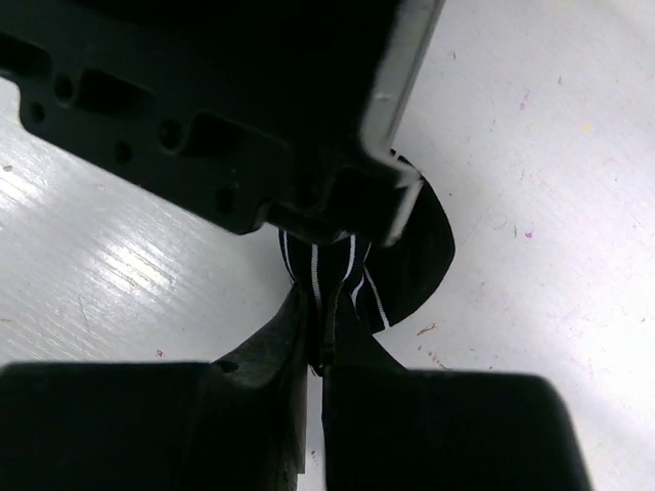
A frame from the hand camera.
Comparing how far the spot at 340,287 and the spot at 432,315 are from the camera, the farther is the spot at 432,315.
Measured in 3D, the distance from the spot at 557,193 to the spot at 636,112 is 53 millimeters.
The segment joining the spot at 562,238 and the spot at 150,252 has a length of 172 millimeters.
The spot at 150,252 has a depth from the camera of 150 millimeters.
The range from the camera to the spot at 208,357 is 156 millimeters.
From the viewpoint of this photo, the spot at 557,193 is 175 millimeters away.
The spot at 562,238 has a depth from the camera of 177 millimeters.
